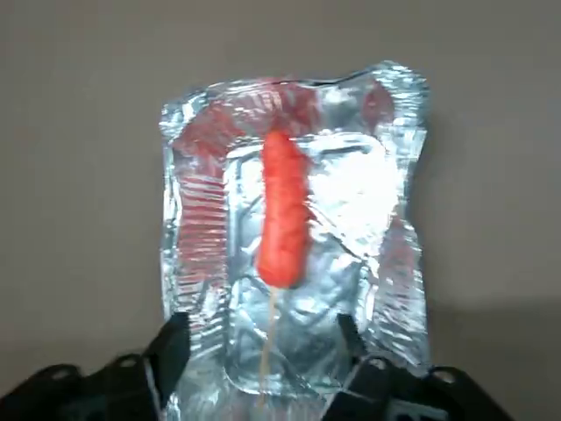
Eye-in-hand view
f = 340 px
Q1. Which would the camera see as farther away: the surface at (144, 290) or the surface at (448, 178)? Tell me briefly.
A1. Probably the surface at (144, 290).

